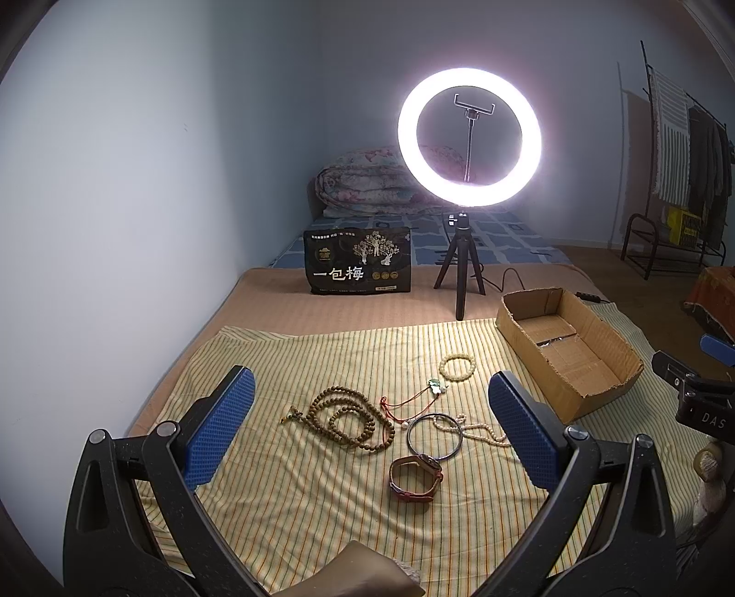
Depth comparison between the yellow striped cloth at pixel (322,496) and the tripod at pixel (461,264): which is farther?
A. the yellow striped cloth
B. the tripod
B. the tripod
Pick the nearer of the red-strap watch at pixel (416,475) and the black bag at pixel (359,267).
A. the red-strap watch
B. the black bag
A. the red-strap watch
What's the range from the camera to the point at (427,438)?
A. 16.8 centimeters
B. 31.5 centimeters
B. 31.5 centimeters
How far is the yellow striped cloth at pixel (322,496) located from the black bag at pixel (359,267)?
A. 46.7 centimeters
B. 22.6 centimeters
A. 46.7 centimeters
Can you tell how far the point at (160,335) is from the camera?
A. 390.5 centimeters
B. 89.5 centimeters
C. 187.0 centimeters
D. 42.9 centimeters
D. 42.9 centimeters
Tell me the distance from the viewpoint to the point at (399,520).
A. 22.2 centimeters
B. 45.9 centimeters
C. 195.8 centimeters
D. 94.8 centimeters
A. 22.2 centimeters
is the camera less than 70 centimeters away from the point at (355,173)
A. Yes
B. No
B. No
